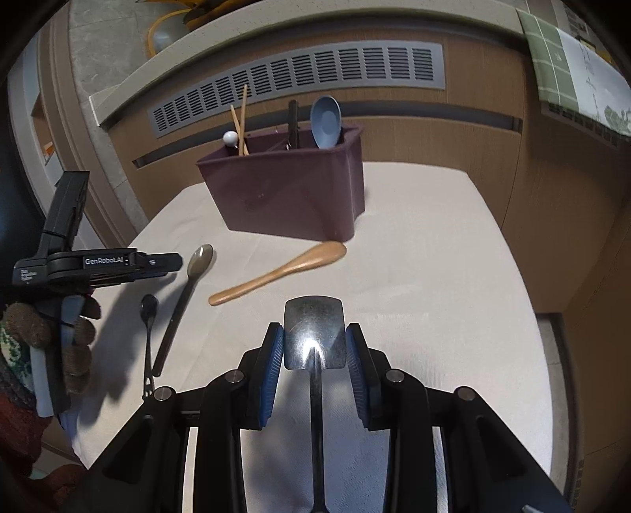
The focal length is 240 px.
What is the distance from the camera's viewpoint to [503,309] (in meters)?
0.160

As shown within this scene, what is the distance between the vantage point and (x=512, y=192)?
329mm

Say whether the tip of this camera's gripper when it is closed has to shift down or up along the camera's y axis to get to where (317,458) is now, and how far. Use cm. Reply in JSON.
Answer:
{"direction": "down", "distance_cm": 5.2}

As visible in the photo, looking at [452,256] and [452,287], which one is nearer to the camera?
[452,287]

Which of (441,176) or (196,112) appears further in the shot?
(196,112)

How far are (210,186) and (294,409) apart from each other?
0.257 meters

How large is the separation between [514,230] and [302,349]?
0.510m

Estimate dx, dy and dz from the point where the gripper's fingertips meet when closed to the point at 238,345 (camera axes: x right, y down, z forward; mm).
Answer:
(-63, 28, 58)

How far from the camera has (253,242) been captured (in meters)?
0.284

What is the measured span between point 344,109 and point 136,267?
1.202ft

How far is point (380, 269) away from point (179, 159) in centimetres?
50.6

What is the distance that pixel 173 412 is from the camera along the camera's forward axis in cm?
5.7

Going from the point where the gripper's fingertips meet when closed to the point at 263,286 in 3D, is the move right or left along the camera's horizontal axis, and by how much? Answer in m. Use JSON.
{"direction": "left", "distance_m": 0.050}

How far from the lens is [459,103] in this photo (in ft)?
0.870

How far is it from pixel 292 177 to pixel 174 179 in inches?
17.90

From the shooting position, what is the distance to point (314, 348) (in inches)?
4.77

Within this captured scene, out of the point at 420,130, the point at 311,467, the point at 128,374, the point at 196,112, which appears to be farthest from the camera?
the point at 196,112

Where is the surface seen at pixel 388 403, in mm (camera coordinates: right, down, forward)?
(25, 45, 69)

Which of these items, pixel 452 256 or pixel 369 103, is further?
pixel 369 103

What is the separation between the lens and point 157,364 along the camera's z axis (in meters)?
0.180

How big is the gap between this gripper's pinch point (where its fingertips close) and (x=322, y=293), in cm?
8.3

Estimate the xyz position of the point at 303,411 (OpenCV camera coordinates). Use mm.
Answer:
(-7, 96, 142)

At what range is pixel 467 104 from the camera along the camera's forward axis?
0.260 meters

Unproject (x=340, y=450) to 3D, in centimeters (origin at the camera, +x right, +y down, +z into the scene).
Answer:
(1.6, 11.2, 11.9)

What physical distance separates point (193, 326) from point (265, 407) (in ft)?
0.557

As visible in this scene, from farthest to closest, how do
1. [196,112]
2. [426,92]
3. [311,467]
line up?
1. [196,112]
2. [426,92]
3. [311,467]

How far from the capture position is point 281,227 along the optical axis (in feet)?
0.888
